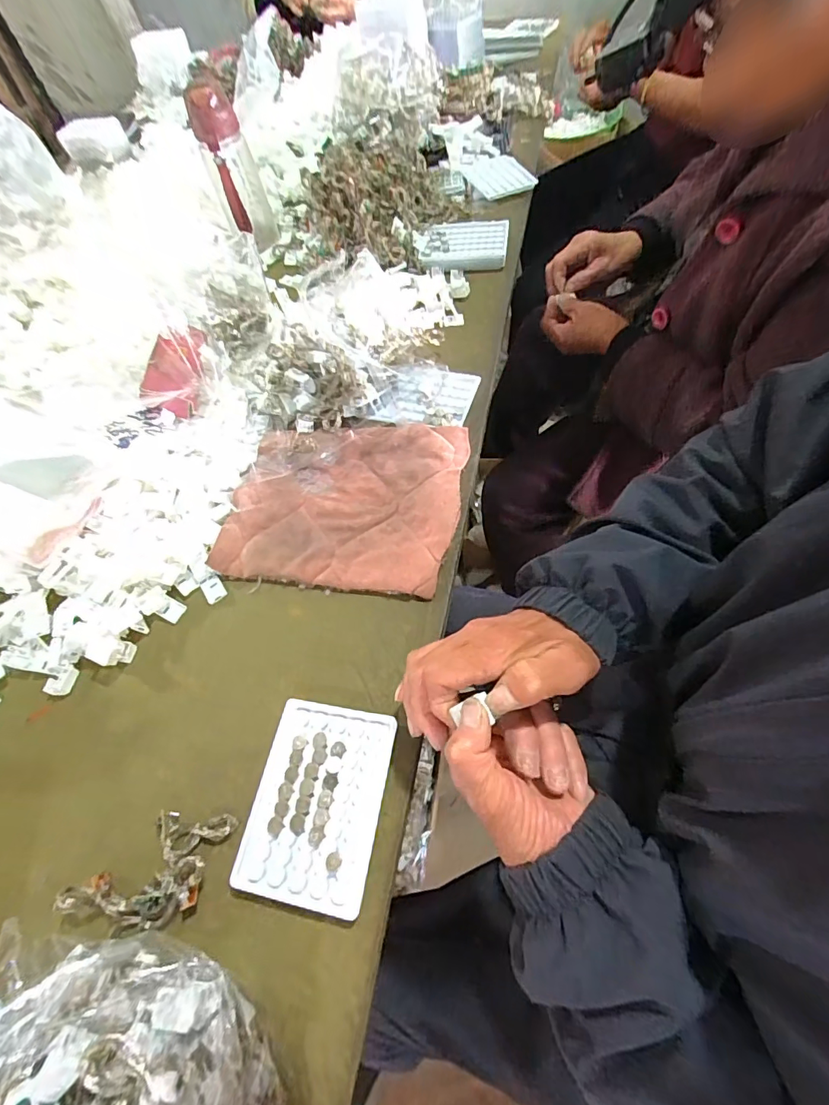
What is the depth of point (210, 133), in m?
0.659
